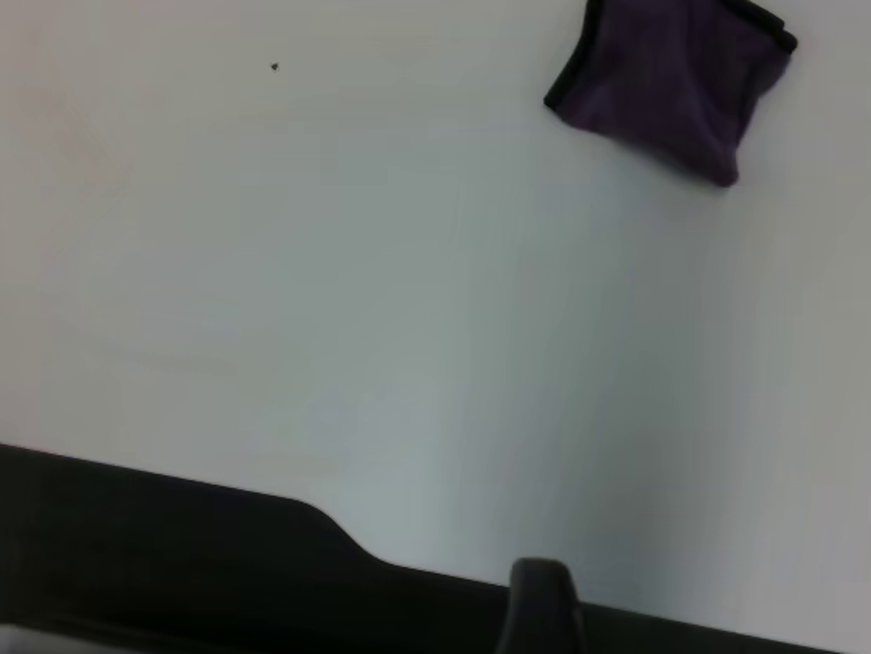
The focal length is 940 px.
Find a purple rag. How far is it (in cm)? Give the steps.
Location: (666, 76)
Endpoints: (582, 26), (756, 102)
Apparent size = sqrt((756 - 582)^2 + (102 - 26)^2) = 190 px
True size ≈ 10.6 cm
Depth = focal length * true size / apparent size = 940 * 10.6 / 190 = 52.4 cm
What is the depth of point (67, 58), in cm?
55.7
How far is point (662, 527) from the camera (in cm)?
53.1
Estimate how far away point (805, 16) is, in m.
0.546
